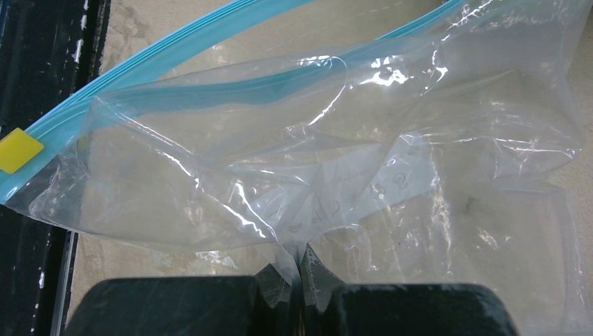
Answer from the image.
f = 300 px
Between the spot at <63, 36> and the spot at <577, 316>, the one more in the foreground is the spot at <577, 316>.
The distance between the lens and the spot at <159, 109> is 21.2 cm.
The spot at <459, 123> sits 19.6 cm from the camera.
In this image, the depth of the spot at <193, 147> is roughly 20.6 cm.
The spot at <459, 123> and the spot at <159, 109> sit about 20.3 cm from each other.
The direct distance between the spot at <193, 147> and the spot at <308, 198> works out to 8.6 cm.
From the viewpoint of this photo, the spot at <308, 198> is 19.4 cm away.
